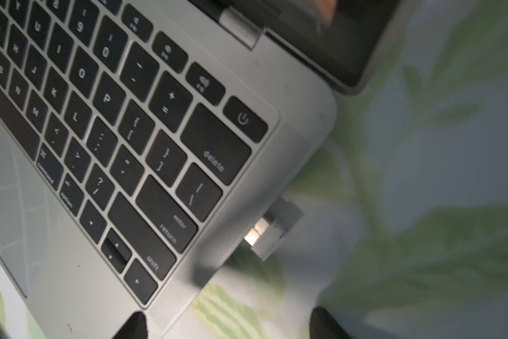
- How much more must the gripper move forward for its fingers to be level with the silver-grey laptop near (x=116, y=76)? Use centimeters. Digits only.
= 5.5
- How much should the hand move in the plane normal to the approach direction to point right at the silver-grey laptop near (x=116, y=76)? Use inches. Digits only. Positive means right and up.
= (-1.8, 2.8)
